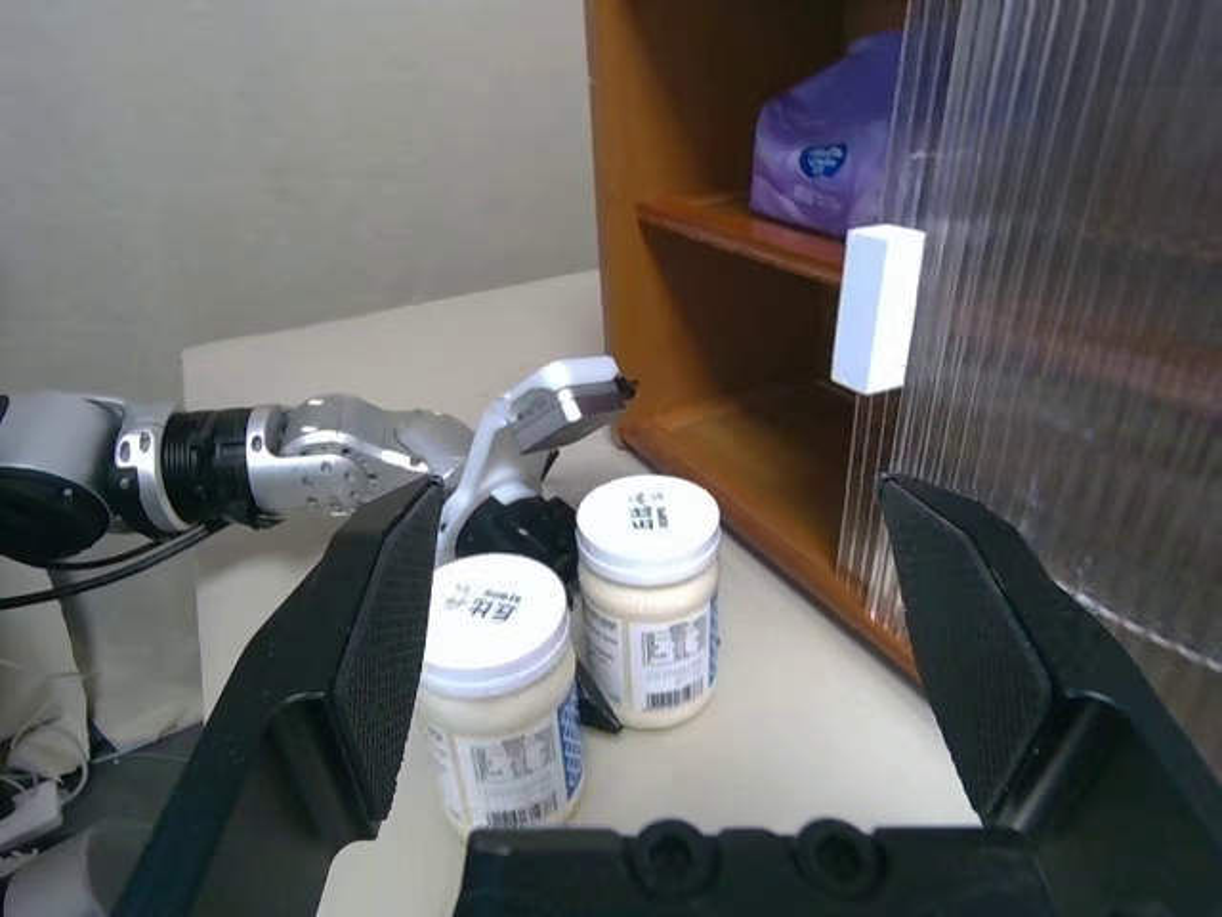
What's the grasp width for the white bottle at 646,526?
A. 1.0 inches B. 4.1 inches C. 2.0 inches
C.

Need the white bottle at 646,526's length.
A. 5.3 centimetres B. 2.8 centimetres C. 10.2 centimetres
C.

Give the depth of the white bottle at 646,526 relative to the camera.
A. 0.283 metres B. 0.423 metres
A.

